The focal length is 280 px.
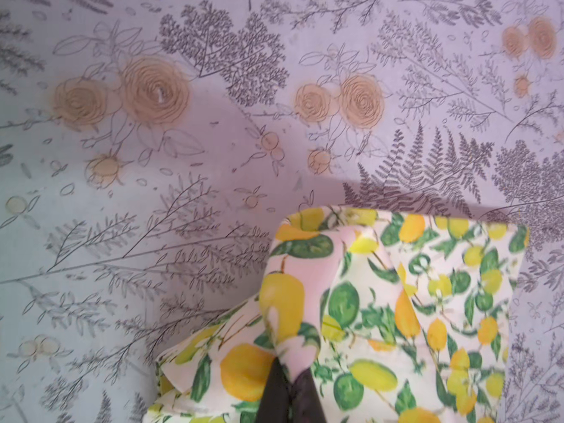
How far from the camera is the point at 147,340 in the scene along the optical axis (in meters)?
0.17

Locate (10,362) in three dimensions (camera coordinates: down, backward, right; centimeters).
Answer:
(7.6, -15.9, -14.5)

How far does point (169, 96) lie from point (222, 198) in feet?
0.21

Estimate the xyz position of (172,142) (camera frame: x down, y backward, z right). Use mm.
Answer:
(-39, -175, -66)

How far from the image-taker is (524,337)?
25.6 centimetres

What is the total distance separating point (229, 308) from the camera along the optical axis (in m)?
0.19

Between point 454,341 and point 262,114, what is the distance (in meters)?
0.22

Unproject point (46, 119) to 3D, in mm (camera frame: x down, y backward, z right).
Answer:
(-47, -159, -128)

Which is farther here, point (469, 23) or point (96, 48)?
point (469, 23)

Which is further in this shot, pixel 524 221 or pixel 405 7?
pixel 524 221

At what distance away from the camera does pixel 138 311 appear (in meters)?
0.17

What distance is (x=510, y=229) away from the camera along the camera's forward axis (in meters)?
0.23

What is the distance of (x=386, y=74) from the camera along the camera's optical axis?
0.21 meters

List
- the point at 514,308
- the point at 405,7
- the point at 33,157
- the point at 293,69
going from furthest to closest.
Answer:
the point at 514,308 → the point at 405,7 → the point at 293,69 → the point at 33,157

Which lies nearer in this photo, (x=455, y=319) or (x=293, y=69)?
(x=293, y=69)

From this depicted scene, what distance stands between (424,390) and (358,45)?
0.752ft

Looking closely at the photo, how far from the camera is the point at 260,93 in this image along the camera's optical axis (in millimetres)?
188

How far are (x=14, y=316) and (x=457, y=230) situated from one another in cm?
28.2

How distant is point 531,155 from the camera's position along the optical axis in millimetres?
253

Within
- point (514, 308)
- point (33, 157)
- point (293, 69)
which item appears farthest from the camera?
point (514, 308)

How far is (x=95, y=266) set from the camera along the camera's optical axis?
0.548 feet

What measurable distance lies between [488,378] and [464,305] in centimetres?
6.9

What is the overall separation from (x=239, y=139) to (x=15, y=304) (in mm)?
148
